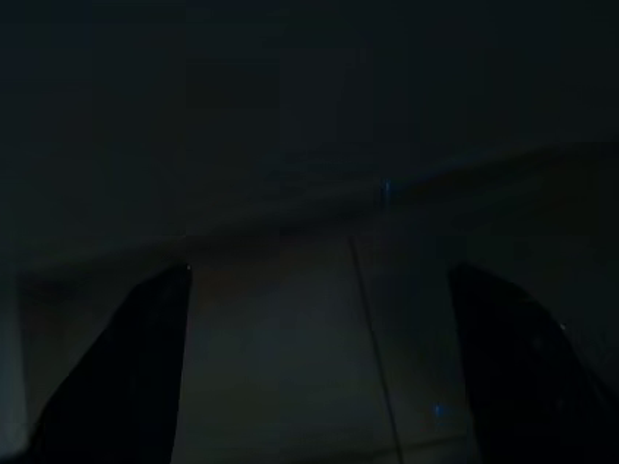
Can you estimate how far the surface at 177,319 is from the surface at 340,249 in centimeters? No need to be exact.
63 cm.
Can you estimate how far the surface at 2,438 is from the surface at 180,275 in centimeters? No need to be exact.
65 cm.
Can you estimate how far the surface at 369,319 is from the surface at 425,450 in centimeters? No need to be exact.
15 cm.
Which is the more faraway one, the surface at 425,450 or the surface at 177,319?
The surface at 425,450.
What's the camera's distance to the surface at 340,249 in centimeters? No need to be exact.
72 cm.
Is it the surface at 180,275 or the surface at 2,438 that's farther from the camera?
The surface at 2,438.
